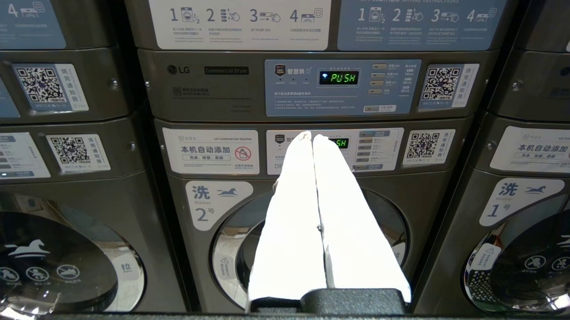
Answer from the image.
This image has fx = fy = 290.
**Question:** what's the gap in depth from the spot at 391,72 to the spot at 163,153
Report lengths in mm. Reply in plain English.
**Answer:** The extra depth of the spot at 163,153 over the spot at 391,72 is 94 millimeters.

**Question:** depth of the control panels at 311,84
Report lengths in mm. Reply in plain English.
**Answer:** The z-distance from the camera to the control panels at 311,84 is 528 millimeters.

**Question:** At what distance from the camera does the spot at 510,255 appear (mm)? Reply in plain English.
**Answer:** The spot at 510,255 has a depth from the camera of 795 millimeters.

